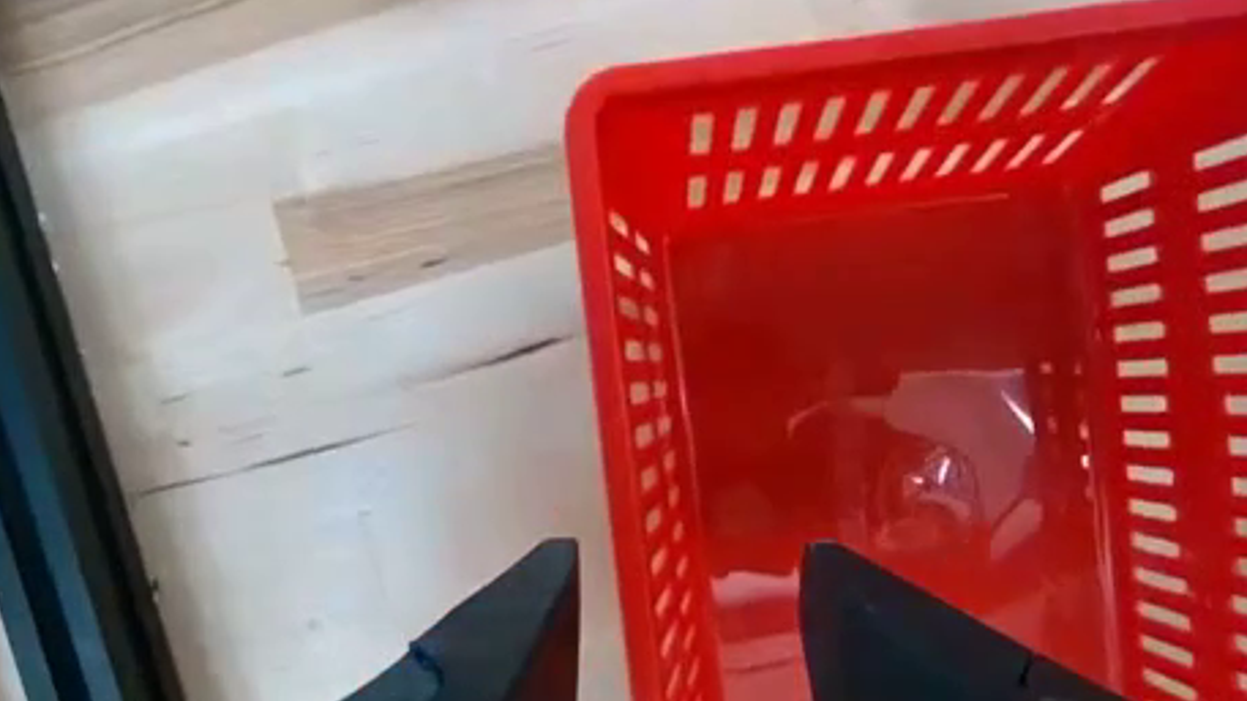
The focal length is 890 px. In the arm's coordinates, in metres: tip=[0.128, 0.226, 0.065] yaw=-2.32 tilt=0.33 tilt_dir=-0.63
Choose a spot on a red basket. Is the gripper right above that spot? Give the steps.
Red basket: at (1002, 424)
Where the gripper would land: (691, 517)
Error right in the image ≈ 0.067 m
Error up in the image ≈ 0.019 m
Image right, in the arm's axes = (cos(yaw), sin(yaw)) = (cos(-2.32), sin(-2.32)) = (-0.681, -0.732)
Image up, in the arm's axes = (-sin(yaw), cos(yaw)) = (0.732, -0.681)
Move = error right × image right + error up × image up = 0.067 × (-0.681, -0.732) + 0.019 × (0.732, -0.681) = (-0.032, -0.062) m
New position = tip + move = (0.128, 0.226) + (-0.032, -0.062) = (0.096, 0.164) m
Length of the move = √((-0.032)² + (-0.062)²) = 0.070 m
Lined up (within 0.02 m)? 0.070 ≥ 0.02, so no
